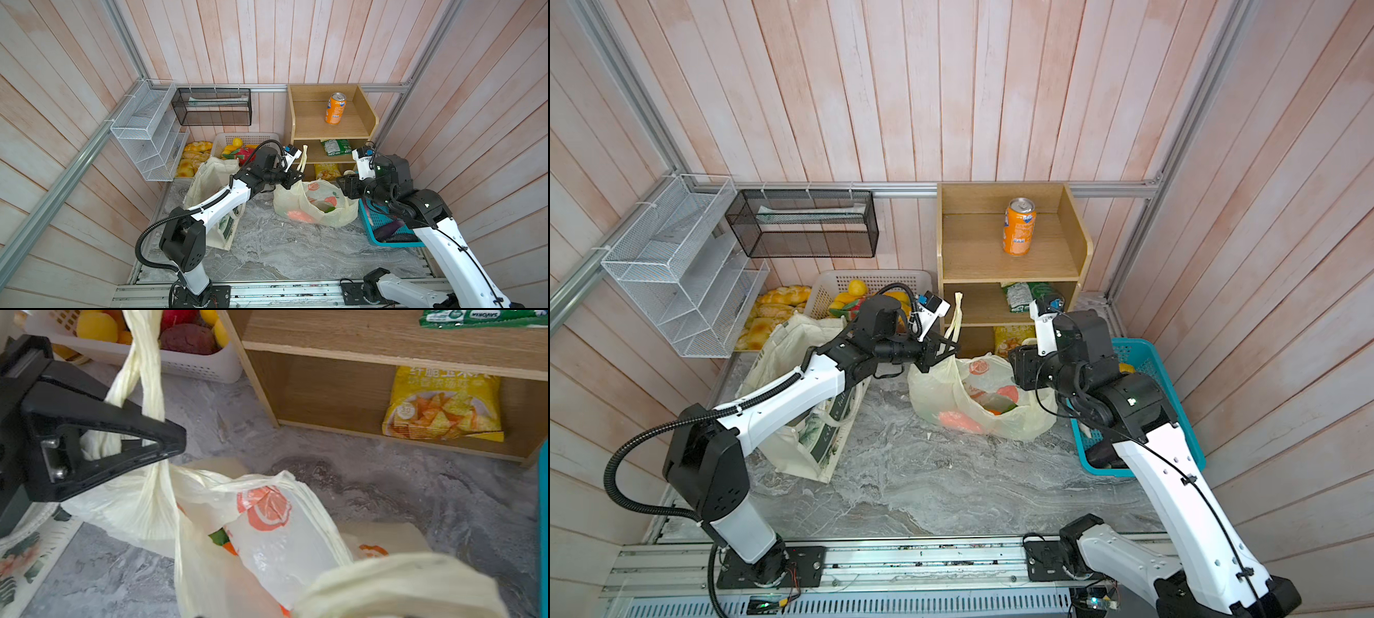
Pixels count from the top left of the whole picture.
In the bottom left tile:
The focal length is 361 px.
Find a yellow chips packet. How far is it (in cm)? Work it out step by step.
Position in the image: (442, 404)
Edge pixels: (389, 401), (499, 411)
Size in pixels = √((499 - 389)² + (411 - 401)²) = 110 px
Actual size ≈ 12.3 cm
Depth = focal length × actual size / size in pixels = 361 × 12.3 / 110 = 40.4 cm
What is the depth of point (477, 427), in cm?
40.8
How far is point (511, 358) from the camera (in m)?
0.294
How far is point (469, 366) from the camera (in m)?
0.300
